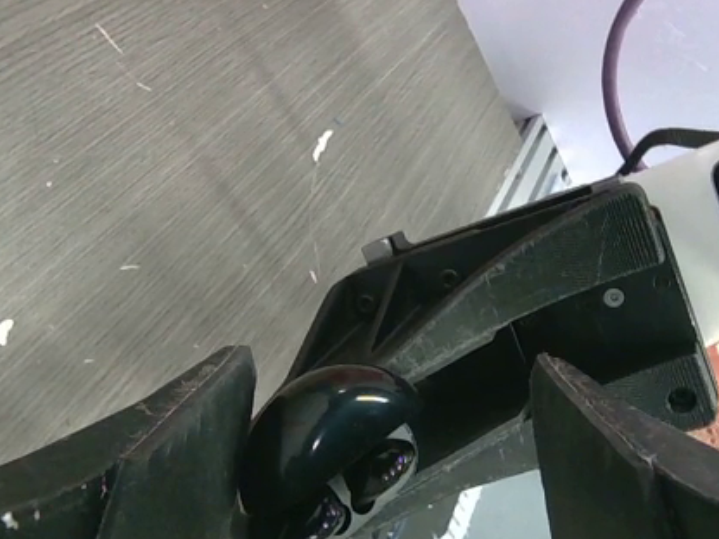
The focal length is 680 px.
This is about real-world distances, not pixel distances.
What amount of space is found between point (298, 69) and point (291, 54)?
0.010 m

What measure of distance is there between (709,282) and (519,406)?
0.228 feet

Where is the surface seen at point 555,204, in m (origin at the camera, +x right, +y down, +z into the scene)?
(0.057, -0.019, 0.193)

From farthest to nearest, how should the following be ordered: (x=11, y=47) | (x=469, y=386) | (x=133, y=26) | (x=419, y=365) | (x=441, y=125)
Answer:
(x=441, y=125)
(x=133, y=26)
(x=11, y=47)
(x=469, y=386)
(x=419, y=365)

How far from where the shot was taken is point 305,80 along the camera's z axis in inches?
17.58

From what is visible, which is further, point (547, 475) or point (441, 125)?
point (441, 125)

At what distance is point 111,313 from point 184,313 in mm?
39

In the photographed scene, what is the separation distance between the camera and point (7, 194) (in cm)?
28.9

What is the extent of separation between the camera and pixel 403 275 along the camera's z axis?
0.208m

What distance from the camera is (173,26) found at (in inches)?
14.64

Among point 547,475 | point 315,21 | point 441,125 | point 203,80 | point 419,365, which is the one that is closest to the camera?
point 547,475

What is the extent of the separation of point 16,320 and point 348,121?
0.264 m

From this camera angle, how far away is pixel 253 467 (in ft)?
0.448

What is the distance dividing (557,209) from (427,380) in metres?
0.069

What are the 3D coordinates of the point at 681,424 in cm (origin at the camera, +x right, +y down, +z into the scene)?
(9.0, 4.3, 18.1)

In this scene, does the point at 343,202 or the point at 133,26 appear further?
the point at 343,202

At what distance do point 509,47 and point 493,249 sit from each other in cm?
57.2

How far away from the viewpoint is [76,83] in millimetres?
322

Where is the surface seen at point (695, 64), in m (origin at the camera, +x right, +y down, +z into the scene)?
(0.327, -0.199, 0.640)

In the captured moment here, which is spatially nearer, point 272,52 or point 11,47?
point 11,47

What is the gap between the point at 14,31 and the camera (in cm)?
30.4

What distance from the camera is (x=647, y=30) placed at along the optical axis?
0.640 m

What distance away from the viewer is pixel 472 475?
0.174 meters
